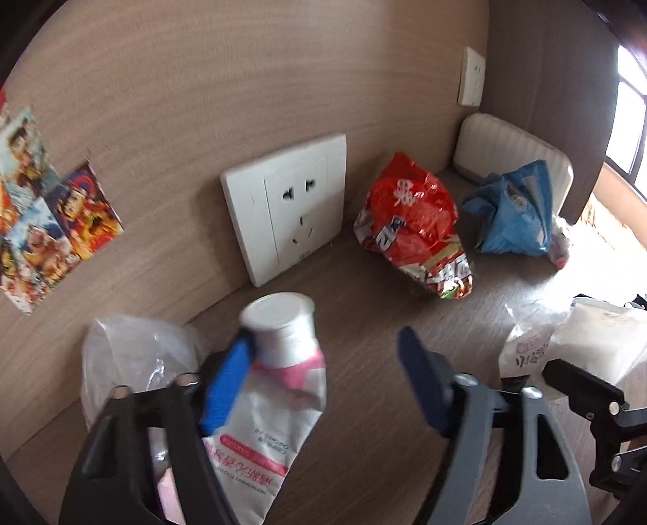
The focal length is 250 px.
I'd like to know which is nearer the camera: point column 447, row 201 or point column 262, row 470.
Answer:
point column 262, row 470
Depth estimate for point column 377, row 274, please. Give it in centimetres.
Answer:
17.5 cm
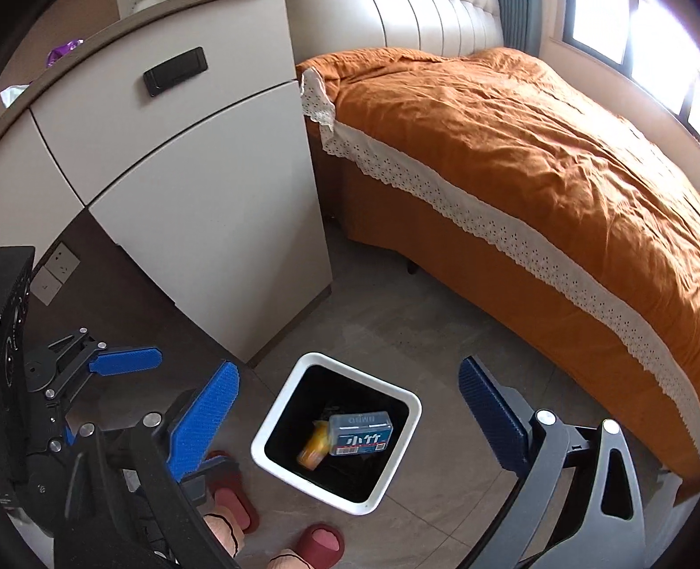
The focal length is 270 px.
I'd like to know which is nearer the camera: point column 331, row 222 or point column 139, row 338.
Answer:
point column 139, row 338
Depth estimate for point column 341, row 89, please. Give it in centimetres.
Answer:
49.8 cm
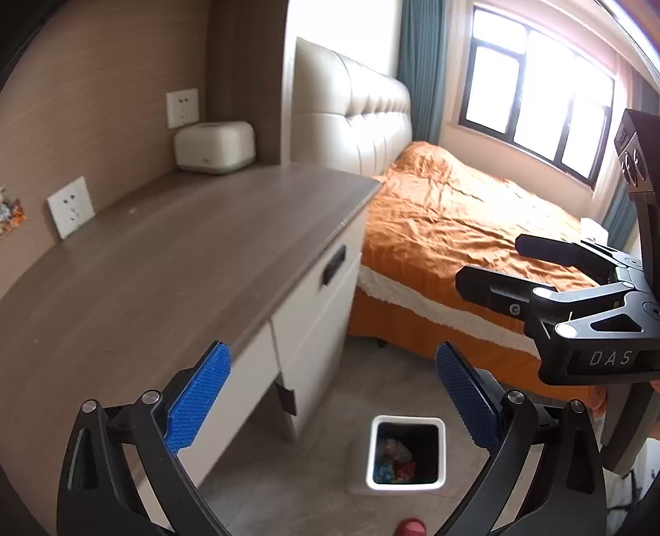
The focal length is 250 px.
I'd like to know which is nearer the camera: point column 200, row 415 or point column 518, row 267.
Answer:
point column 200, row 415
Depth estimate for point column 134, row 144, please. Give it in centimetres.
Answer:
33.3 cm
